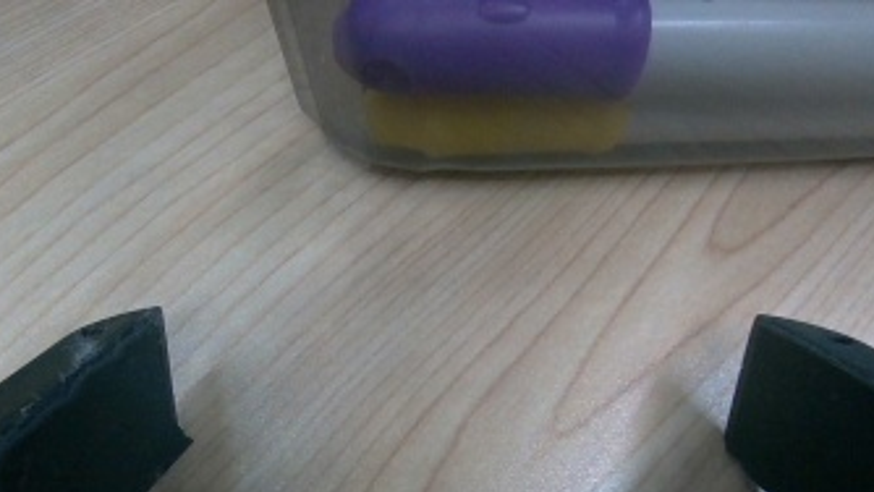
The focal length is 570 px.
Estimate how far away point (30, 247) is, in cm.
11.2
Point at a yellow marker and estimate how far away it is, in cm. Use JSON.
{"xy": [433, 124], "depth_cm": 10.5}
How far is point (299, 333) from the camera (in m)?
0.10
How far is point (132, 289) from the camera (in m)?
0.11
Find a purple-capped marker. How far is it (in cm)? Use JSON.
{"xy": [419, 45], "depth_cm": 8.6}
